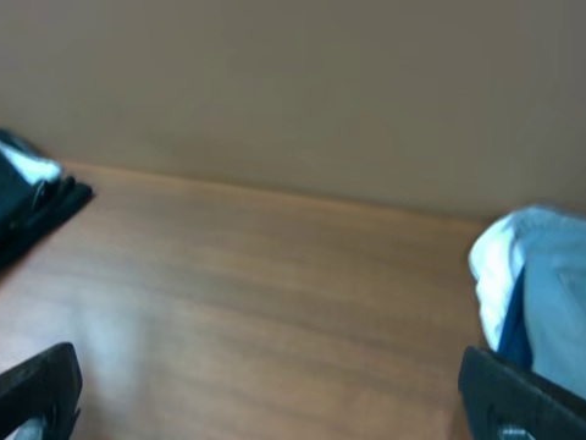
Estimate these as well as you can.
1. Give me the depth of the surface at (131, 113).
About 616 mm from the camera.
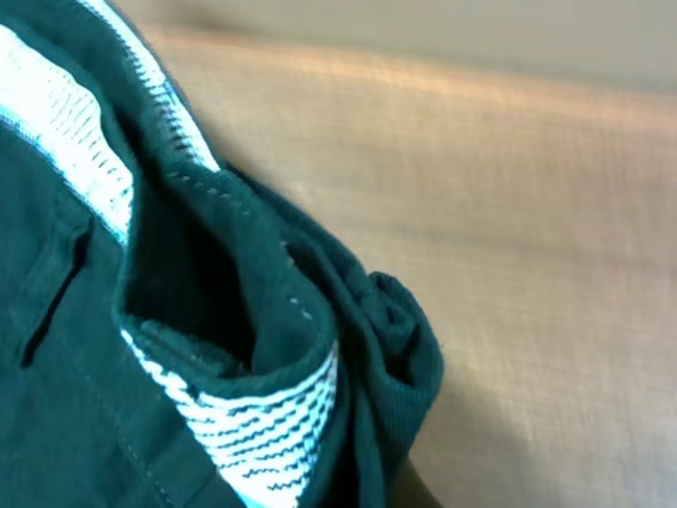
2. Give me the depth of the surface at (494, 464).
About 158 mm from the camera.
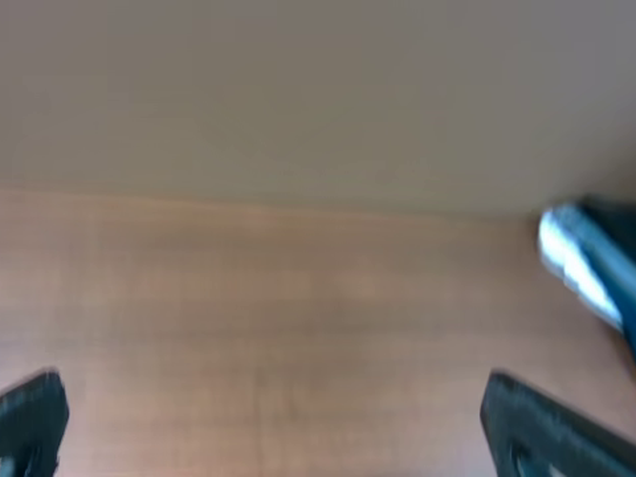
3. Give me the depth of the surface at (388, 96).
About 556 mm from the camera.
